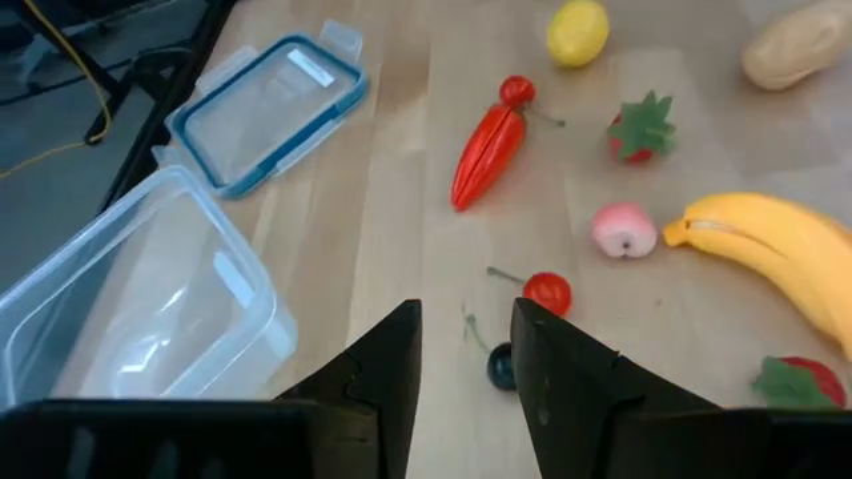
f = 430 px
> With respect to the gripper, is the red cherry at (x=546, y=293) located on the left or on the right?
My answer: right.
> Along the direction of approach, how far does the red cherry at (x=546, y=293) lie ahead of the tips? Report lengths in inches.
Around 4 inches to go.
